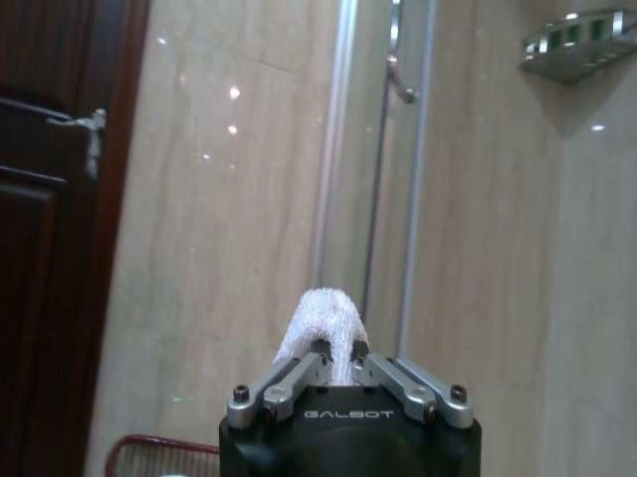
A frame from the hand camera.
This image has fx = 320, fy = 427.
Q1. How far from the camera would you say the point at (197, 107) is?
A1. 87.3 cm.

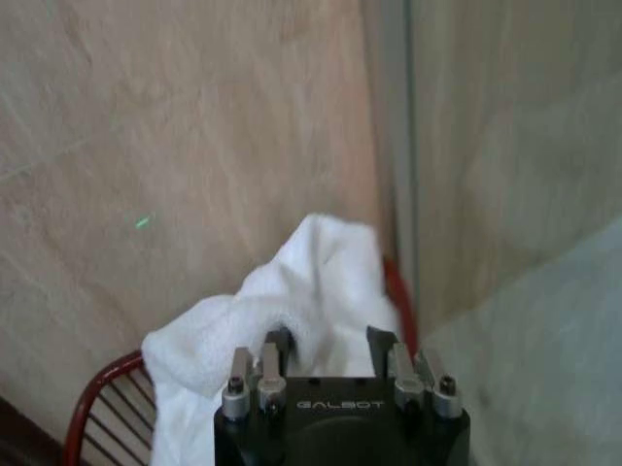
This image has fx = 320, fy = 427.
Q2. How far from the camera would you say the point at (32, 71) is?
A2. 23.9 cm.

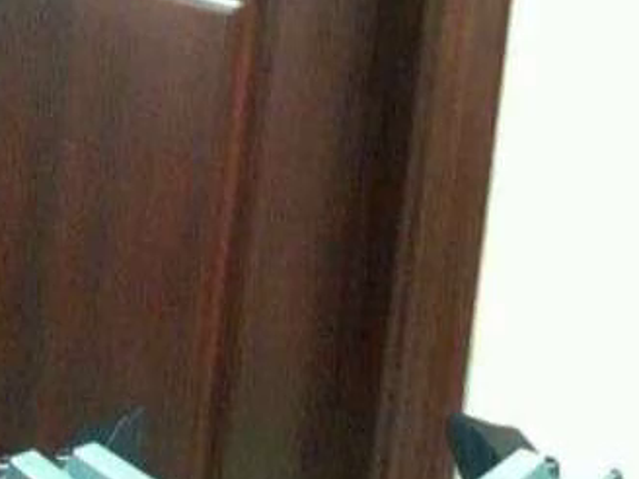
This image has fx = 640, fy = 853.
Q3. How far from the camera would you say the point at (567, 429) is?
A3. 64.6 cm.

